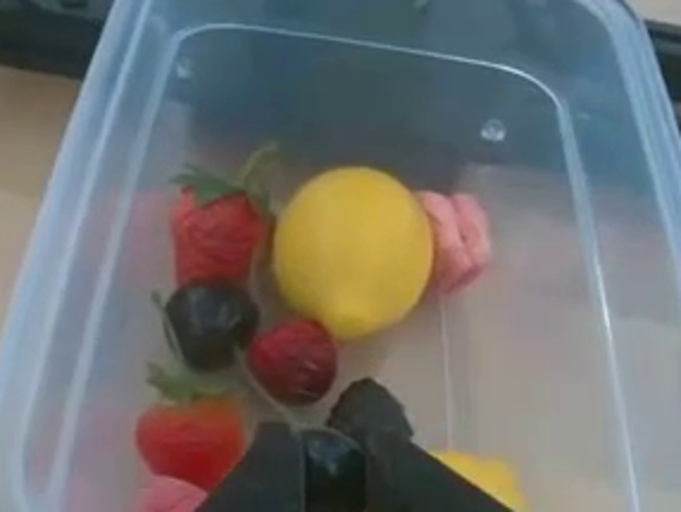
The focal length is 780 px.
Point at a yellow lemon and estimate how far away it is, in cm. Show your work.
Position in the image: (353, 251)
Edges: (272, 253), (434, 253)
Size in pixels = 434 - 272 = 162 px
Real size ≈ 4.4 cm
Depth = focal length * real size / size in pixels = 780 * 4.4 / 162 = 21.2 cm
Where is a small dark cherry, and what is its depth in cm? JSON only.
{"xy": [329, 482], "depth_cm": 10.1}
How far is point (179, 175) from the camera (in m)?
0.223
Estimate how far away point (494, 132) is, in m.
0.235
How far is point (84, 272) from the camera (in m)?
0.137
